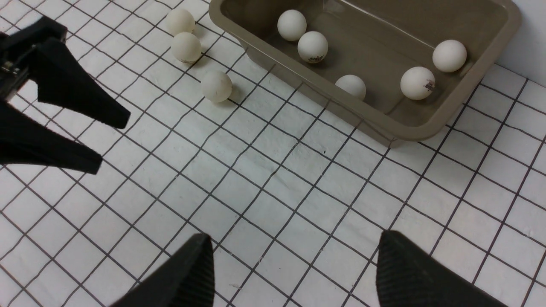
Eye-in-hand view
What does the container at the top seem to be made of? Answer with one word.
Plastic
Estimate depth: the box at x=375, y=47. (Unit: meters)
0.535
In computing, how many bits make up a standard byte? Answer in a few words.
Eight bits
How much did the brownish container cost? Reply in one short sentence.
I can't tell the container's price from a photo.
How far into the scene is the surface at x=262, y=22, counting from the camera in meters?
0.539
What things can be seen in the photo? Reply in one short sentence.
There are several pale balls, a brownish tray, black gripper fingers and a white surface with a grid of dark lines.
